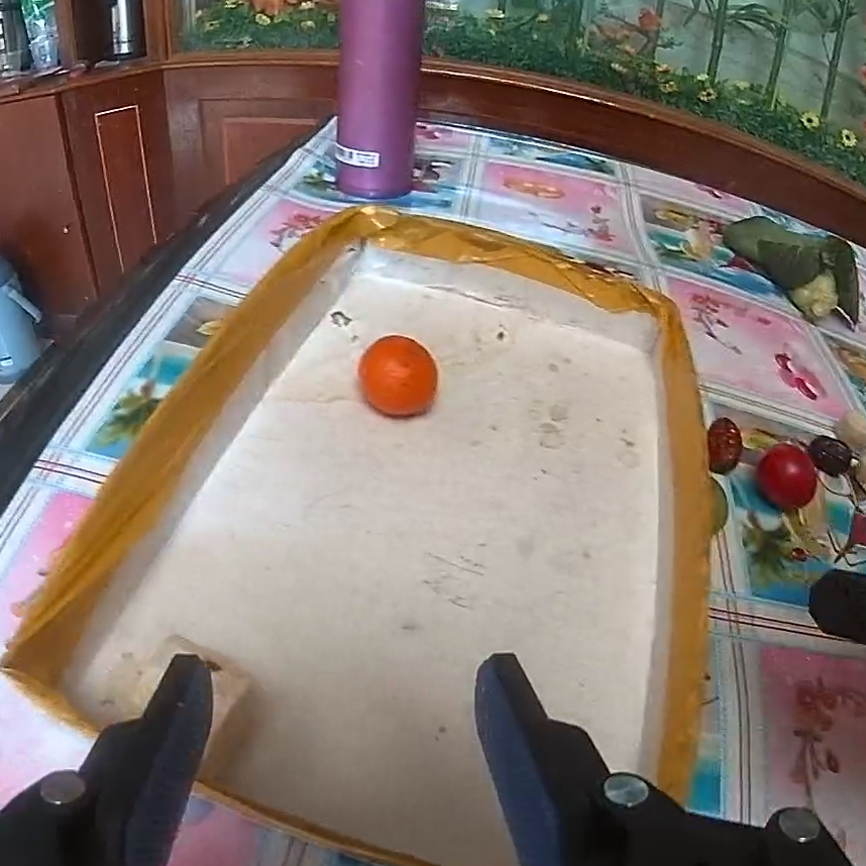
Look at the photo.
Can the hand, opened 1 cm, get around the small orange @ <398, 374>? True or false?
False.

Estimate, in the real 3D scene, the distance from the purple flask @ <363, 119> to the small orange @ <398, 374>. (in cm) Digits only.
27.3

How far back from the lens is the small orange @ <398, 374> in cm? Digits only.
25.2

What depth does the camera see the purple flask @ <363, 119> at in cm? Digits only.
39.5

